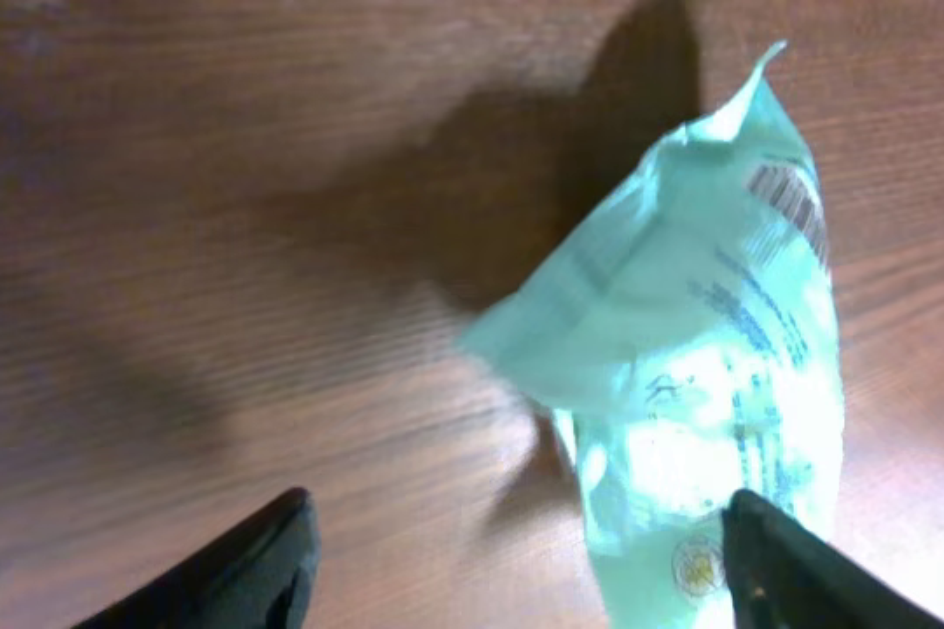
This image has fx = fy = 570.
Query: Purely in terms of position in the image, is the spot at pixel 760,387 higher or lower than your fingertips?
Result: higher
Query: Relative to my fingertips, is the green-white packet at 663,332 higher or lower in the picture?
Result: higher
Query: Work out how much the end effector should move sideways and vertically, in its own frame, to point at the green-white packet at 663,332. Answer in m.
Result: 0.026 to the right; 0.028 up
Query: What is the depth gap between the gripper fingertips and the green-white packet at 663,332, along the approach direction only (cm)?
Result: 1.5
